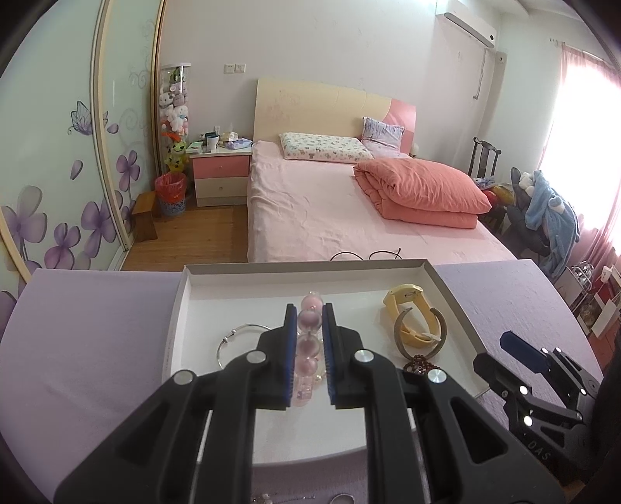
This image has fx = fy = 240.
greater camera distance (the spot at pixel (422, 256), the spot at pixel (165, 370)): The spot at pixel (422, 256).
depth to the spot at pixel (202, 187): 5.5 feet.
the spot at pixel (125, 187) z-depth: 3.9 feet.
